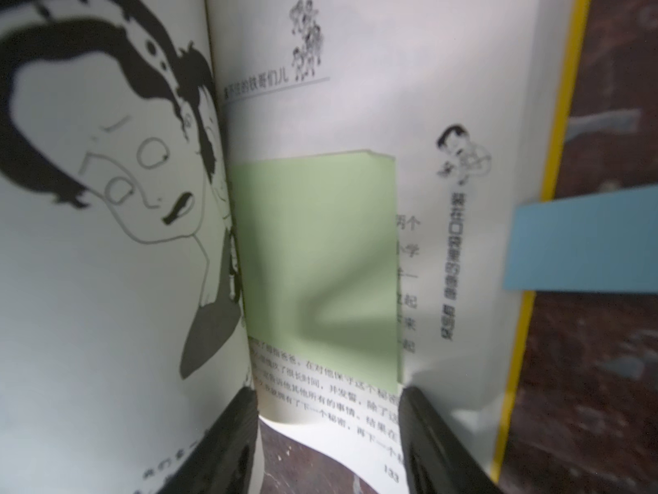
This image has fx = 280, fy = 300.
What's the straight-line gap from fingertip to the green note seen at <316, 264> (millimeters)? about 44 millimeters
